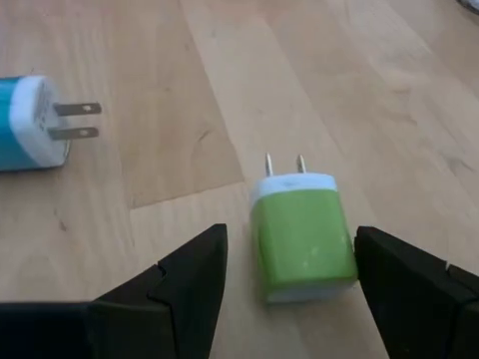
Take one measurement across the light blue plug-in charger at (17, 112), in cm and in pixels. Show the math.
Actual size ≈ 3.3 cm
Endpoints: (16, 77), (21, 168)
Size in the image = √((21 - 16)² + (168 - 77)²) = 91 px
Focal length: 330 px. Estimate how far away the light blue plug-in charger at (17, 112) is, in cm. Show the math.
Distance from the camera = focal length · actual size / size in the image = 330 · 3.3 / 91 = 12.0 cm
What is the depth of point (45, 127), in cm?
12.0
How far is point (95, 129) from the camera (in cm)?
14.3
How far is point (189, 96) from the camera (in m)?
0.17
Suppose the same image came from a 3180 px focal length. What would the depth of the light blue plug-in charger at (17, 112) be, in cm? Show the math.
Distance from the camera = focal length · actual size / size in the image = 3180 · 3.3 / 91 = 115.3 cm
